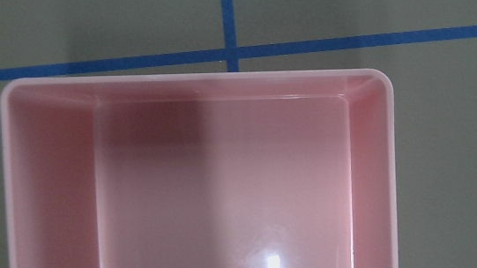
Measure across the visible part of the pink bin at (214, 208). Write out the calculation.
Actual size ≈ 24.4 cm
Edge pixels: (8, 216), (394, 205)
Apparent size = √((394 − 8)² + (216 − 205)²) = 386 px
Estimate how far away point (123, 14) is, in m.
0.351
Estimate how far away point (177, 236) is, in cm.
35.4
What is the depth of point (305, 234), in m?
0.353
